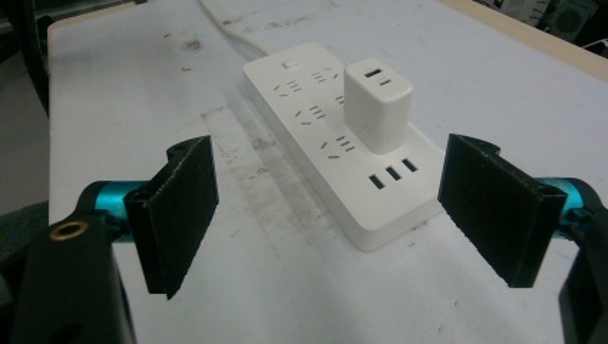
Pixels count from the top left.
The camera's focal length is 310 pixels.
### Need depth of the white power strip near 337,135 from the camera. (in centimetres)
23.8 centimeters.

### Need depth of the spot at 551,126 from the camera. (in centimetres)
27.0 centimeters.

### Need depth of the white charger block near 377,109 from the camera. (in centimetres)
19.3 centimeters.

